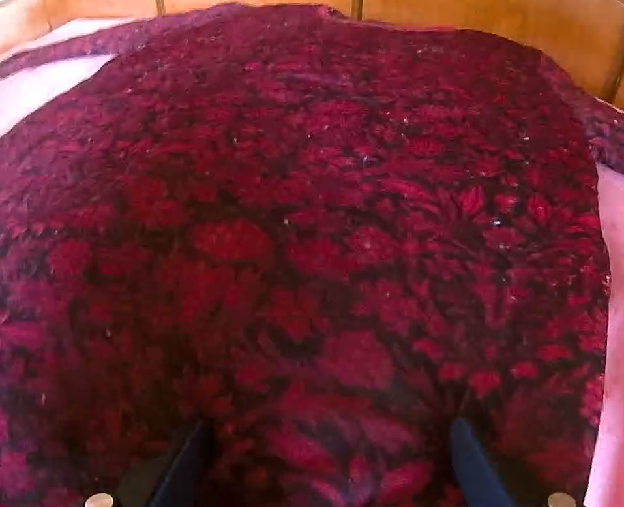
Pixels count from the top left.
Q: Compute the depth difference, point (171, 293) minus point (143, 405). Give it in inches.
A: 1.0 inches farther.
Q: Is the gap between the camera and point (576, 48) smaller than 41 inches?
A: Yes.
Q: how much further back is point (478, 23) compared to point (285, 338)
Give it in inches.
A: 13.7 inches, approximately.
Q: What's the depth of point (206, 288) in this frame, in inches?
A: I'd estimate 5.4 inches.
Q: What distance separates point (234, 427) from the camera, in inches?
A: About 4.2 inches from the camera.
